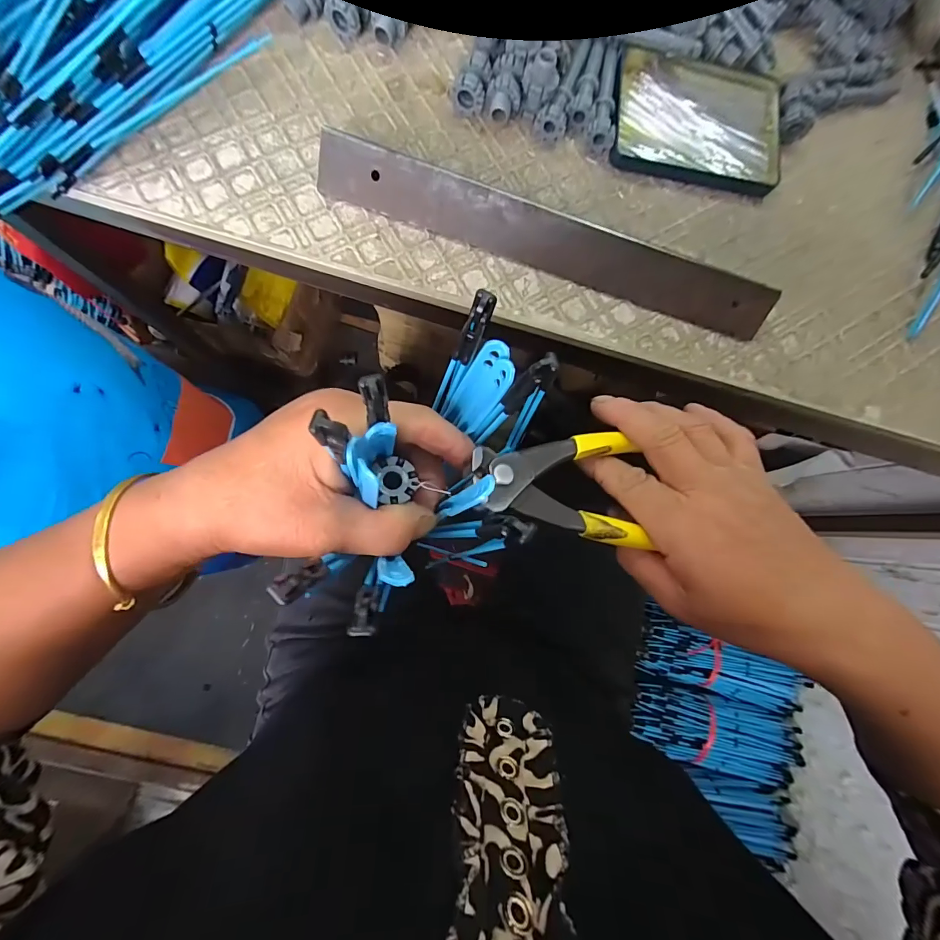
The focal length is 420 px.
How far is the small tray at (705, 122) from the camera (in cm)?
31.7
